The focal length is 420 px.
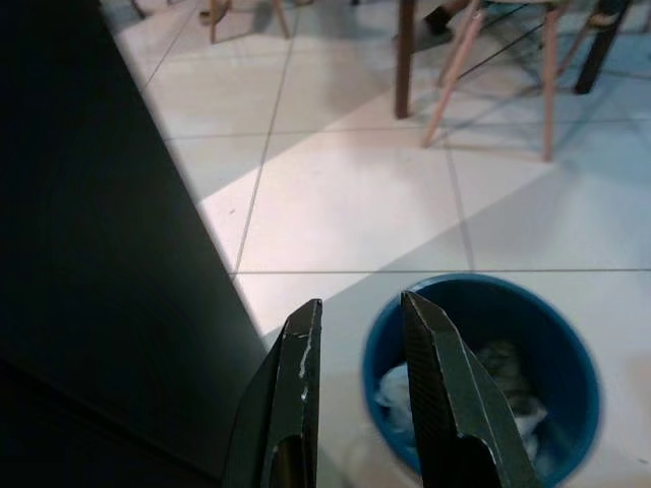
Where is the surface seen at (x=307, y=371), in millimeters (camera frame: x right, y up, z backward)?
(-4, -25, -80)

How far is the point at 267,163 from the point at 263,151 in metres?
0.055

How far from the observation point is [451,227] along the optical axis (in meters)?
1.009

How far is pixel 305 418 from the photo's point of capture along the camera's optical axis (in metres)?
0.072

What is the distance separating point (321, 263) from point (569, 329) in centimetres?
54.8

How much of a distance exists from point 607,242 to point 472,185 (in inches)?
13.09

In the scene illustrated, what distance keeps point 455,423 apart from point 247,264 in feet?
3.087

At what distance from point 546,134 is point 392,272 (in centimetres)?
57.6

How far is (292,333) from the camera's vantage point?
3.54 inches

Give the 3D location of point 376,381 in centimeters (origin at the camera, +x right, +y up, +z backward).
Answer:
(6.4, -19.0, -57.2)

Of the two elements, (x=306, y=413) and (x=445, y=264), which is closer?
(x=306, y=413)

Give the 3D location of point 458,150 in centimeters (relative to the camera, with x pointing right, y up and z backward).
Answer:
(36.4, 26.0, -118.6)

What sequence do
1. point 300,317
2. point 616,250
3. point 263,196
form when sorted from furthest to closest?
point 263,196, point 616,250, point 300,317

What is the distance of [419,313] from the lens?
9.6 cm

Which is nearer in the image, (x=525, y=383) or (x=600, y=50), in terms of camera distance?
(x=525, y=383)

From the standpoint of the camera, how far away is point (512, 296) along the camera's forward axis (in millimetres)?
584

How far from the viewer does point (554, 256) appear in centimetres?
93.4

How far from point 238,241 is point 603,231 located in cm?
86.3

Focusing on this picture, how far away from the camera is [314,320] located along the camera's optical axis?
9.7cm

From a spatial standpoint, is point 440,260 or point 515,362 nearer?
point 515,362

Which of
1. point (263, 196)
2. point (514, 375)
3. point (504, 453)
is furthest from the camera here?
point (263, 196)

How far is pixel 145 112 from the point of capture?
0.215 metres

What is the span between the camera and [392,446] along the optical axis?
463mm
